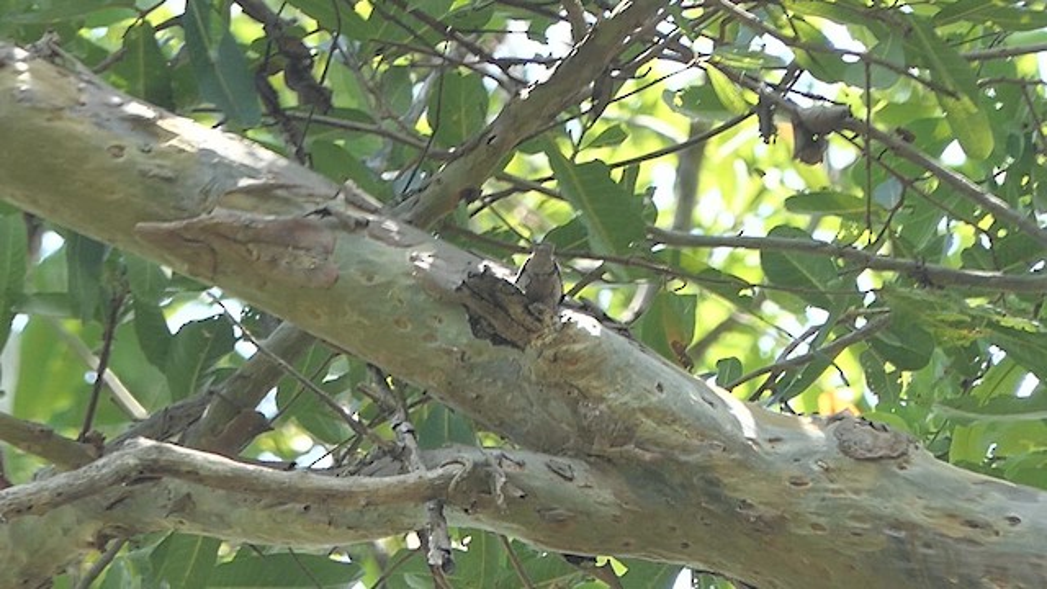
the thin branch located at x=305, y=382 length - 0.30 m.
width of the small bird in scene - 0.05 m.
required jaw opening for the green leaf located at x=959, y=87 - 0.05 m.
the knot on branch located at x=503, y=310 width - 0.07 m.
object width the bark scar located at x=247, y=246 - 0.06 m.
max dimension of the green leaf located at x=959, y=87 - 0.20 m.
